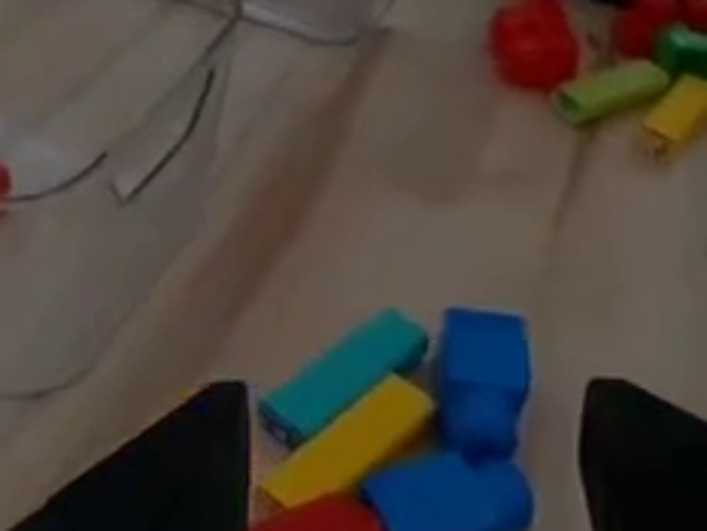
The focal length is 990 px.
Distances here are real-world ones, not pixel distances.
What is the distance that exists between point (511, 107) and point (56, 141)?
0.253 meters

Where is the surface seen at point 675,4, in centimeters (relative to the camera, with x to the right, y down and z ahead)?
(19.9, -16.2, 61.1)

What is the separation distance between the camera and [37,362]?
38.4 centimetres

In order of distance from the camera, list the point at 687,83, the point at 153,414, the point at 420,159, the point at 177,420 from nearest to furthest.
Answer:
the point at 177,420 < the point at 153,414 < the point at 420,159 < the point at 687,83

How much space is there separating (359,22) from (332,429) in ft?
1.067

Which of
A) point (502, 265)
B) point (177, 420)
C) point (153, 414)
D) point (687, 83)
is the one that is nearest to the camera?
point (177, 420)

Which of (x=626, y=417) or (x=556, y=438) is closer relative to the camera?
(x=626, y=417)

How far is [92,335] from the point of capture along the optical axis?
398mm

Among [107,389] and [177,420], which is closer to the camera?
[177,420]

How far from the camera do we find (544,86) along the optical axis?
57.9cm

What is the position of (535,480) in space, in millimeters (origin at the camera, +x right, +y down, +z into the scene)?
(69, 82, 376)

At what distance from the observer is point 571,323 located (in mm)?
443

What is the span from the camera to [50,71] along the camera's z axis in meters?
0.531

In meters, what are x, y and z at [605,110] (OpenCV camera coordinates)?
(0.143, -0.088, 0.561)

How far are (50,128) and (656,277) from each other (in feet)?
1.014

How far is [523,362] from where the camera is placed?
1.239 feet

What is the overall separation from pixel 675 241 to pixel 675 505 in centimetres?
43.5

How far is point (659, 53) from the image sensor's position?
0.602 m

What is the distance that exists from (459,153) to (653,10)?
0.600 ft

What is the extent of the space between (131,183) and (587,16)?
419mm

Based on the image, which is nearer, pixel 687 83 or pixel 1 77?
pixel 1 77

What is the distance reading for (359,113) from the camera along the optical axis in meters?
0.542

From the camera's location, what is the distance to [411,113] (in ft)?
1.799
